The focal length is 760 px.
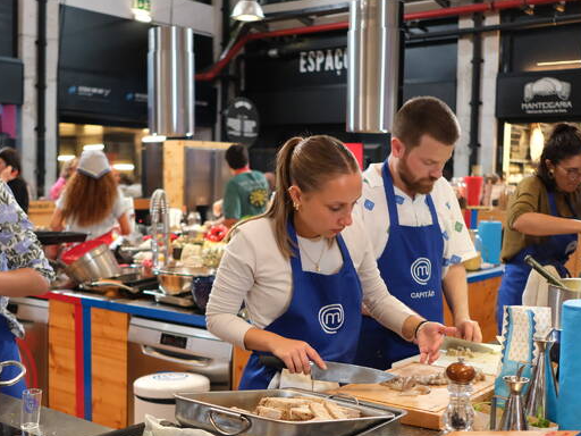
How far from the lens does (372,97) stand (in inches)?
198

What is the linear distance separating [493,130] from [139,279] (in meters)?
9.27

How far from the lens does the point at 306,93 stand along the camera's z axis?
1446cm

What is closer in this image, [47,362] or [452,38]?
[47,362]

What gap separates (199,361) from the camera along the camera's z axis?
3513mm

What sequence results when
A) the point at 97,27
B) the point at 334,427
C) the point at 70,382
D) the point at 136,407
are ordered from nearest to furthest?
the point at 334,427 < the point at 136,407 < the point at 70,382 < the point at 97,27

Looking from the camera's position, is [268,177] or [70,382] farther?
[268,177]

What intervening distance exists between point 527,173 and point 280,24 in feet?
17.5

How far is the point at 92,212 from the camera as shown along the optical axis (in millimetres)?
5226

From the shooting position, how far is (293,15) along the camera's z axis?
45.4 ft

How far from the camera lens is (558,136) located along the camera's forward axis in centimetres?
373

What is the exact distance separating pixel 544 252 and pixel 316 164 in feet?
7.10

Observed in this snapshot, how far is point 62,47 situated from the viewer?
11.8 meters

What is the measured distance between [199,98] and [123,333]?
11.0 m

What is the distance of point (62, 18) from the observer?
11.7m

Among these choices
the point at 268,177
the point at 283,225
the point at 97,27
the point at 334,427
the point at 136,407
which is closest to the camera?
the point at 334,427

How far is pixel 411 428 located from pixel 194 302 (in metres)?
2.01

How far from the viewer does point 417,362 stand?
216 cm

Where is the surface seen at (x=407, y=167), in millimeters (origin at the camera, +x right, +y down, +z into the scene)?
(406, -175, 2684)

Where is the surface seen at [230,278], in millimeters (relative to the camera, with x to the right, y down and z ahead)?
(-168, 171, 2138)

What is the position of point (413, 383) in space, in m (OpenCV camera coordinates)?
(0.30, 0.41, 1.91)

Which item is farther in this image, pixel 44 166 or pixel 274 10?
pixel 274 10

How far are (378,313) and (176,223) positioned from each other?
16.2 ft
